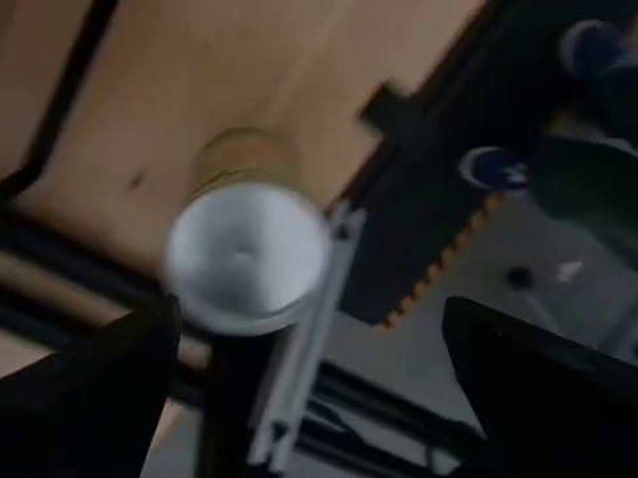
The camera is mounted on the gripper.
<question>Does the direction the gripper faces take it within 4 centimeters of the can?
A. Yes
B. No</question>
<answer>A. Yes</answer>
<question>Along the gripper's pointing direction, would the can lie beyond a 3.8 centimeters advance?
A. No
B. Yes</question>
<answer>B. Yes</answer>
